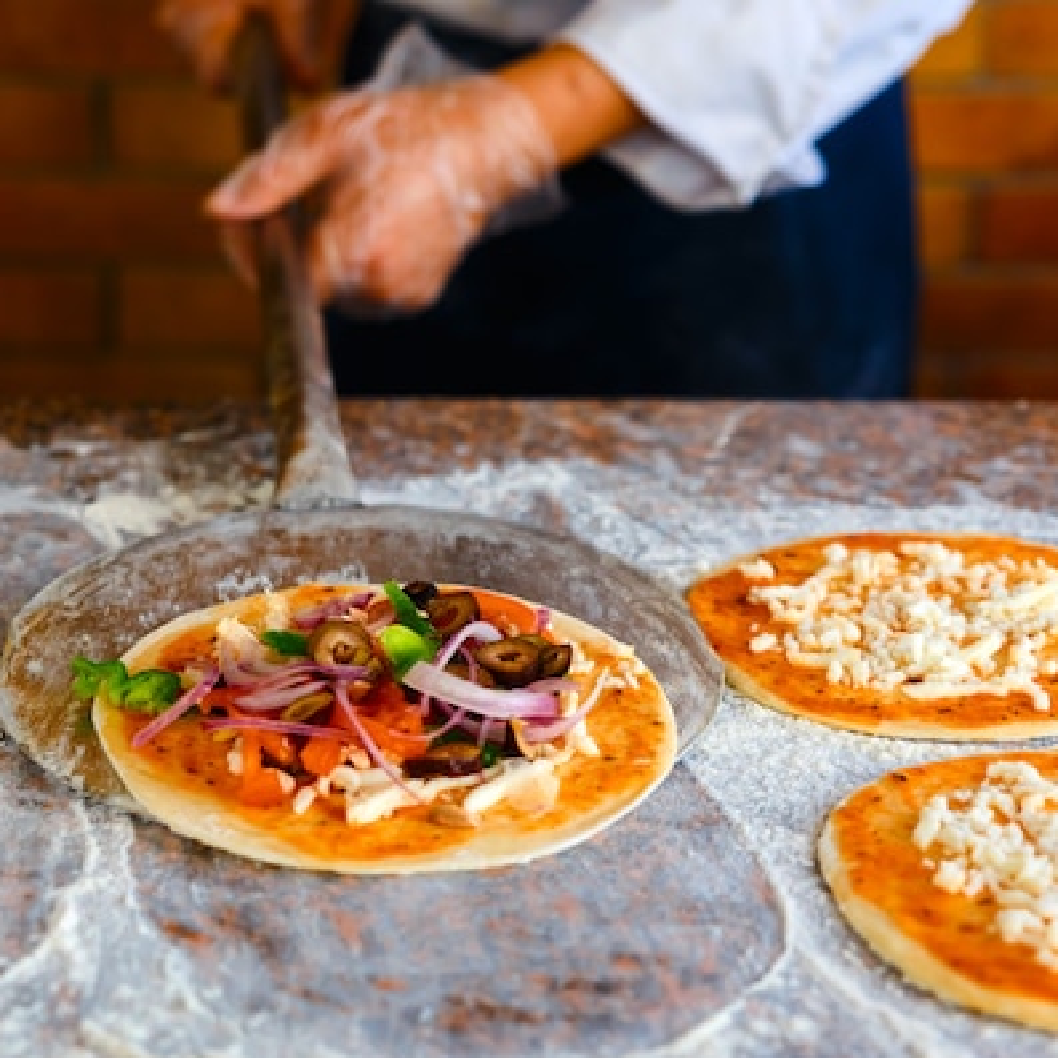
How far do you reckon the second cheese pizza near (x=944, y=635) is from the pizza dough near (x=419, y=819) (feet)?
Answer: 1.0
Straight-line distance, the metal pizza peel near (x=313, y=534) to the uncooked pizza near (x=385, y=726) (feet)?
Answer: 0.7
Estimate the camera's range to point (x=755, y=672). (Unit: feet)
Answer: 4.7
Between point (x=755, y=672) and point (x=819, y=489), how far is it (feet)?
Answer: 0.8
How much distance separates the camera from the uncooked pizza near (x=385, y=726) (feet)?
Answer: 4.3
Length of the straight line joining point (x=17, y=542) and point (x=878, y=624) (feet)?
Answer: 1.5
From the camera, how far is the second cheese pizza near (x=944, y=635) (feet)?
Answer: 4.7
